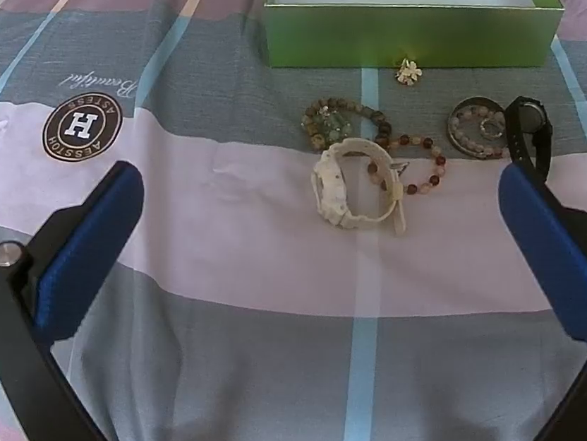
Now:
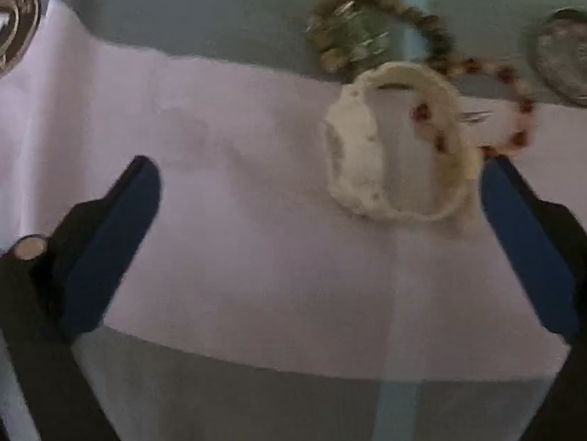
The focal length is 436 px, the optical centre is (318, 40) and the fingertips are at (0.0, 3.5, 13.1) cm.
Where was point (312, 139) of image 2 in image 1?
[308, 186]
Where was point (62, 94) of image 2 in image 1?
[151, 166]
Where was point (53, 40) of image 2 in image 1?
[143, 133]
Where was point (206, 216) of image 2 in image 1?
[249, 231]
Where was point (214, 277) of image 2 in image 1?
[255, 263]
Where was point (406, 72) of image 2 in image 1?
[359, 144]
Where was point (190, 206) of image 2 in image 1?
[239, 225]
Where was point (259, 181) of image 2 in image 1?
[278, 210]
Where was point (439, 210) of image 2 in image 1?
[381, 216]
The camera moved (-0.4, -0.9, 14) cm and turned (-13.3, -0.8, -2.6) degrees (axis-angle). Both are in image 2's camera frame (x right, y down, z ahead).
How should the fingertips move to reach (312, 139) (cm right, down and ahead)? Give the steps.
Same point in image 1: (308, 186)
Lens distortion: too large to triangulate
Depth ≈ 18.3 cm
Right of the camera = (x − centre x) × depth / focal length = (312 − 318) × 18.3 / 436 = -0.3 cm
Down from the camera = (y − centre y) × depth / focal length = (139 − 40) × 18.3 / 436 = 4.2 cm
Offset = (right, down, depth) − fingertips = (-0.3, 4.2, 18.3) − (0.0, 3.5, 13.1) = (-0.3, 0.7, 5.2) cm
Would closing now pinch that exact spot? no
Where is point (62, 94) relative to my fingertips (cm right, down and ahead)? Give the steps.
Same point in image 1: (151, 166)
Lens distortion: too large to triangulate
Depth ≈ 18.0 cm
Right of the camera ≈ -12.2 cm
Down from the camera ≈ 2.5 cm
Offset = (right, down, depth) − fingertips = (-12.2, 2.5, 18.0) − (0.0, 3.5, 13.1) = (-12.2, -1.0, 4.9) cm
Would closing now pinch that exact spot? no
